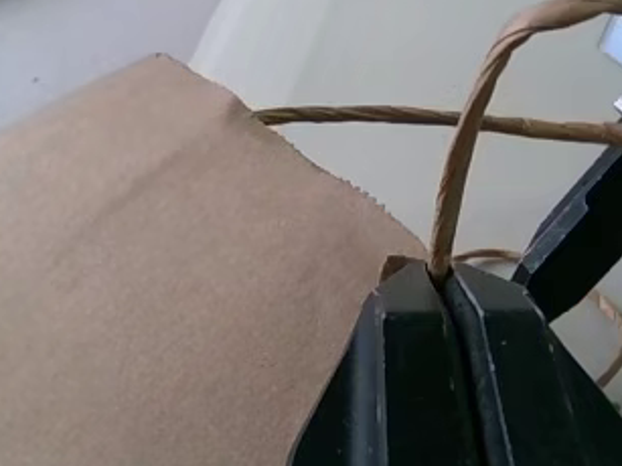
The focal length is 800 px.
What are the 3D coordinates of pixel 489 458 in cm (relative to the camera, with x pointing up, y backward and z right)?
(-1.8, -6.1, 1.4)

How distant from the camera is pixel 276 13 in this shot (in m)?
0.404

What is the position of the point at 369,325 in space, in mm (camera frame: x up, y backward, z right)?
(-9, -79, 6)

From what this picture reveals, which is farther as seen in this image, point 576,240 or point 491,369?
point 576,240

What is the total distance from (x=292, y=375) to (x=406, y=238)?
1.22 inches

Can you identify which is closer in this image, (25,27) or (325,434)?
(325,434)

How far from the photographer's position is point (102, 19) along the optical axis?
421mm

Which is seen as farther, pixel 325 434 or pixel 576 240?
pixel 576 240

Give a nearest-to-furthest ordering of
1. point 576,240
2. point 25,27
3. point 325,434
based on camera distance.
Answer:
point 325,434 < point 576,240 < point 25,27

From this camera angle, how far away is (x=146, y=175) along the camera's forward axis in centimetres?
14.8

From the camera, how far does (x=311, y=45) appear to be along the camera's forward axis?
14.99 inches

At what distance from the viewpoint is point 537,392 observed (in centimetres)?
6.6

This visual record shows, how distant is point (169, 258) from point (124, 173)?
0.027 m

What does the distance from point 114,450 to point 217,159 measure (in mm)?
59

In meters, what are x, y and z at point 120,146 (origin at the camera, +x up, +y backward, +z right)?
(0.016, -0.156, -0.036)

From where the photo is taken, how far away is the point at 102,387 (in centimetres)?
11.6

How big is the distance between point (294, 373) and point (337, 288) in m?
0.016

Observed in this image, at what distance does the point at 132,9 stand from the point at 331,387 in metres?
0.386

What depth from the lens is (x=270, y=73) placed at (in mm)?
370

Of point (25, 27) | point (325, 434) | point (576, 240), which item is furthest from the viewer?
point (25, 27)

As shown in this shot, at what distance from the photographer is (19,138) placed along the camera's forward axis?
6.56 inches

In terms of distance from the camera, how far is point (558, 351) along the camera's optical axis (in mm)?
74
